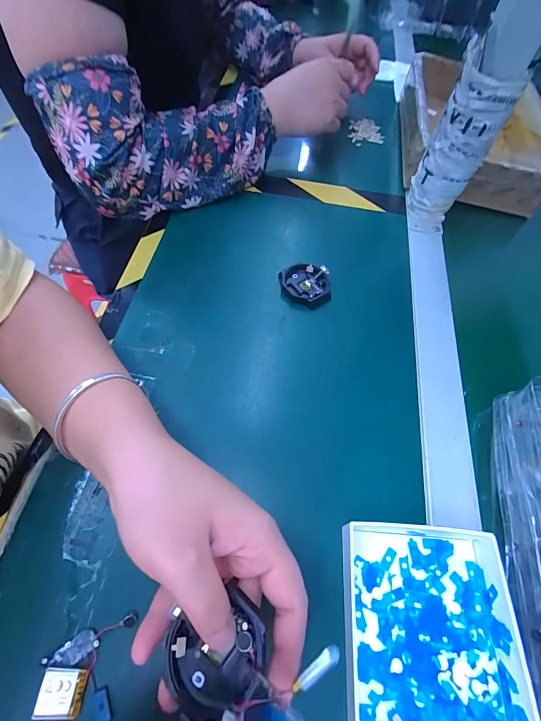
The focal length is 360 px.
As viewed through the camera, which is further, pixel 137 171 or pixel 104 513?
pixel 137 171

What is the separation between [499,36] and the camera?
0.299 metres

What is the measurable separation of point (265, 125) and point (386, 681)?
53.0 cm

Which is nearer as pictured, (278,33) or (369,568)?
(369,568)

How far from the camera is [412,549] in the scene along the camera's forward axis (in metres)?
0.254

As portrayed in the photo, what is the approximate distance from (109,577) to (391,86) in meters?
0.859

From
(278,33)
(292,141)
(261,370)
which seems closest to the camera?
(261,370)

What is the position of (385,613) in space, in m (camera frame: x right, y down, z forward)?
(0.075, 0.166, 0.233)

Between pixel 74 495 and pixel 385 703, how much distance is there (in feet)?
0.785

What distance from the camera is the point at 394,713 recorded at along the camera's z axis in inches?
8.13

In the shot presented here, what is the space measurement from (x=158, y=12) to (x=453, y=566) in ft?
2.415

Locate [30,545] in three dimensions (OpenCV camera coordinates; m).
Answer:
(-0.164, 0.126, 0.243)

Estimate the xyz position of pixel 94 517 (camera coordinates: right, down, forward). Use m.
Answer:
(-0.124, 0.111, 0.251)

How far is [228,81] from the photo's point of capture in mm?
630

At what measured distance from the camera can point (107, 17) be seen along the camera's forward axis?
33.1 centimetres

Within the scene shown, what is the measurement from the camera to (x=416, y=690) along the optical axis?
0.212 metres

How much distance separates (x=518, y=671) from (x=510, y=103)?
1.457ft

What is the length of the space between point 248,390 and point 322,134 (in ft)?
1.288

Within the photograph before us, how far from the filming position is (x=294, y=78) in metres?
0.447

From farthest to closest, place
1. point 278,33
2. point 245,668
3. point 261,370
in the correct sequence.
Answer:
point 278,33, point 261,370, point 245,668

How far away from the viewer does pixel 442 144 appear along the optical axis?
37.5 centimetres

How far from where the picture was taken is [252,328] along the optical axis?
13.59 inches

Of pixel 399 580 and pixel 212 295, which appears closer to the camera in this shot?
pixel 399 580
